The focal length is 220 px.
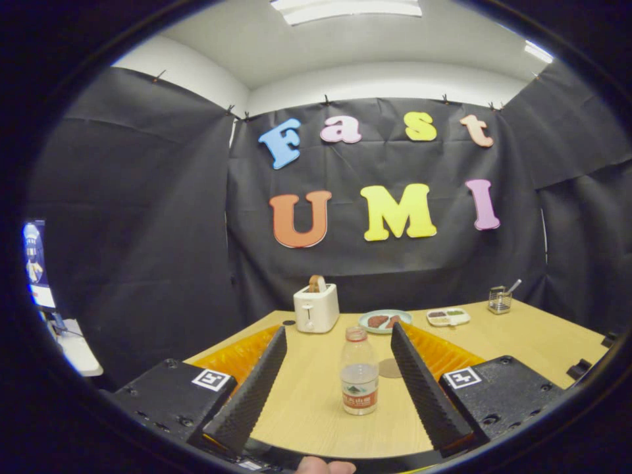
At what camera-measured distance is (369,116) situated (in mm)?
1116

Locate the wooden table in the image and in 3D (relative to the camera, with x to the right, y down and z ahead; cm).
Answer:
(502, 342), at (53.7, 35.4, 37.1)

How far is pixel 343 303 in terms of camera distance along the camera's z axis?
3.081 ft

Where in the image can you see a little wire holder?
[500,300]

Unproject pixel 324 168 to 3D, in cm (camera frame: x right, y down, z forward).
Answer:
(3.8, -41.7, 110.0)

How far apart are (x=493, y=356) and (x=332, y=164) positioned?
1170 millimetres

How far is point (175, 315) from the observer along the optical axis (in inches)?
30.65

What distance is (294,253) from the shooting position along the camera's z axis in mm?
1036

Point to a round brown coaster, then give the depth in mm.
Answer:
(390, 367), 404 mm

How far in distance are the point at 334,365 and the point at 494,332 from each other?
52.9 centimetres

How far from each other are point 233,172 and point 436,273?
4.123ft

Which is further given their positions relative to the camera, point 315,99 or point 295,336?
point 315,99

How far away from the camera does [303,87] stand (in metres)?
1.499

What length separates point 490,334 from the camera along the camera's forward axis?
44.0 centimetres

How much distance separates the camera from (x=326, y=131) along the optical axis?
1153 mm

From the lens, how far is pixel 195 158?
98.2cm

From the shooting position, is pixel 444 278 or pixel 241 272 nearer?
pixel 444 278

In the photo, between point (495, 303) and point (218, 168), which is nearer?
point (495, 303)

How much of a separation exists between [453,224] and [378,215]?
383mm

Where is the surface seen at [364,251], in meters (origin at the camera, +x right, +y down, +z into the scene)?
(0.220, 0.077, 0.964)

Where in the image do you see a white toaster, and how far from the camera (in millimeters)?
(316, 308), 687 millimeters

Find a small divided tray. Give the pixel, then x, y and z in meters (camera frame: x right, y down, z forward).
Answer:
(447, 317), at (0.480, 0.340, 0.634)

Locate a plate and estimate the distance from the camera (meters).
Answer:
(384, 320), 0.724 meters
